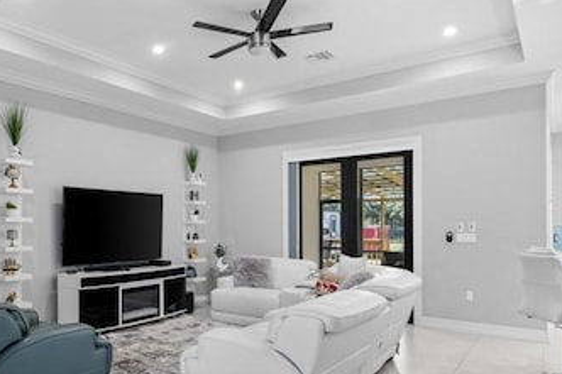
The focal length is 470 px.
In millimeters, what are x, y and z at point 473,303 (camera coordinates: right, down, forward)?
(2177, 1393, 5871)

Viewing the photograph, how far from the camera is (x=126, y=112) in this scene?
20.3 feet

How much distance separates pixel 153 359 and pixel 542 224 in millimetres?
4360

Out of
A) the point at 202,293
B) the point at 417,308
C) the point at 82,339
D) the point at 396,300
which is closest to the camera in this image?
the point at 82,339

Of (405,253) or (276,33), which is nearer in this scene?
(276,33)

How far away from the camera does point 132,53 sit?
5104 mm

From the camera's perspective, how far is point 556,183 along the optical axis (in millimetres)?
8356

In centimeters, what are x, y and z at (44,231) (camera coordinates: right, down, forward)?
(-266, 49, 492)

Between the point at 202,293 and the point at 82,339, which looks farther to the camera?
the point at 202,293

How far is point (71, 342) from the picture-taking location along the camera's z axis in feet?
9.35

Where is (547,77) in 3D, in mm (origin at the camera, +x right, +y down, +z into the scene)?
(2708, -1107, 5665)

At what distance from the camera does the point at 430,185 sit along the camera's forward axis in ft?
20.7

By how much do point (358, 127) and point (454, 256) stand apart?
6.88 feet

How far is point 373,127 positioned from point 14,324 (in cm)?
527

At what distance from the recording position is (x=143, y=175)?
6397 mm

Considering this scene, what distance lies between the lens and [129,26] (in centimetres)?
445

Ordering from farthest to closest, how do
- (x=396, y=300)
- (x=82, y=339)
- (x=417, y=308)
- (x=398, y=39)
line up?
(x=417, y=308) → (x=398, y=39) → (x=396, y=300) → (x=82, y=339)

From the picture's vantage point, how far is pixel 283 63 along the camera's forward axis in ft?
18.8

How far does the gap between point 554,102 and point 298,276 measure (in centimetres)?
380

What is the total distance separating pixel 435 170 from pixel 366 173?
0.95 m

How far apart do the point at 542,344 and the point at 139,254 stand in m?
4.62

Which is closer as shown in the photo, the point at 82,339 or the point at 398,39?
the point at 82,339

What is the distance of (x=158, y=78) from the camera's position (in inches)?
234
